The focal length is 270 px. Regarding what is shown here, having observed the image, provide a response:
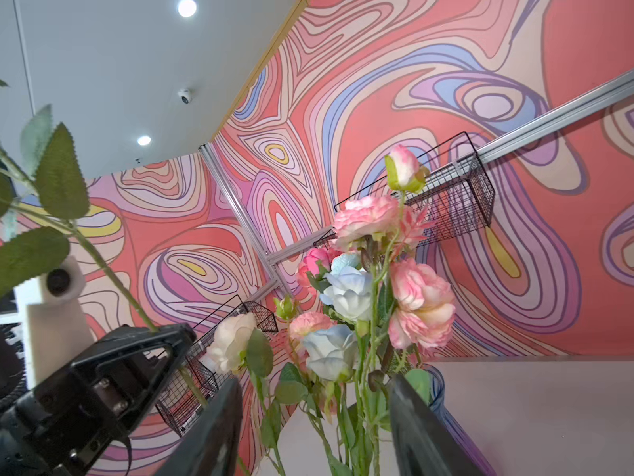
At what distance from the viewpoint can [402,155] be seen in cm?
21.2

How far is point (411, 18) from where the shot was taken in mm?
549

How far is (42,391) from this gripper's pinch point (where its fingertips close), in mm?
192

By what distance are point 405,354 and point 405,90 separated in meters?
0.562

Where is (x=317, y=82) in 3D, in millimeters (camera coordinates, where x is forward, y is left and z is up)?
(715, 0, 393)

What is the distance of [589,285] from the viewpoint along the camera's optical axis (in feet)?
1.778

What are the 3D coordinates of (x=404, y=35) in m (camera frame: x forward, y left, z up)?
(0.568, -0.185, 0.402)

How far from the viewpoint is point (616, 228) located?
49.1 centimetres

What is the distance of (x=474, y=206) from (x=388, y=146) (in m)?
0.240

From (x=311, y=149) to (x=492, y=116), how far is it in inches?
17.97

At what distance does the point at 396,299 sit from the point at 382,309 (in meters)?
0.022

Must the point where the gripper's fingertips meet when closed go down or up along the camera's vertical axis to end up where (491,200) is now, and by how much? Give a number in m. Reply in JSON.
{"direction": "up", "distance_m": 0.116}

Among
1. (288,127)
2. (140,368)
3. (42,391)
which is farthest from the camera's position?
(288,127)

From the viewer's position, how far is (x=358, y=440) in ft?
0.935

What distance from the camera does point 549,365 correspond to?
0.590m

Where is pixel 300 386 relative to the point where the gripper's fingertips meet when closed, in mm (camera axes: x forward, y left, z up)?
(224, 17, -117)

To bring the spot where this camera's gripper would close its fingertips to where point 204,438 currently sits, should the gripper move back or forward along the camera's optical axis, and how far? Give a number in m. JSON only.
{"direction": "back", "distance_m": 0.029}

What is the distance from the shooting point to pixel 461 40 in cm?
51.7

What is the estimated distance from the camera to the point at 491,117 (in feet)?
1.756

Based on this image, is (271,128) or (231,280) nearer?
(271,128)

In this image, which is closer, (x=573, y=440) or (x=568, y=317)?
(x=573, y=440)

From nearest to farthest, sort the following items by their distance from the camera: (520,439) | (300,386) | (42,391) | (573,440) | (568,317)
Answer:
(42,391), (300,386), (573,440), (520,439), (568,317)

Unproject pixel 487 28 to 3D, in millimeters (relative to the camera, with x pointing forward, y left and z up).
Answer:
(491, -309, 356)

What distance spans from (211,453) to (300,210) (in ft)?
2.824

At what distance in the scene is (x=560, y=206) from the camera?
52.4 centimetres

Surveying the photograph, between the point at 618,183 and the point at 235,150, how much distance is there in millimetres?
996

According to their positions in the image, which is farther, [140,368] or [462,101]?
[462,101]
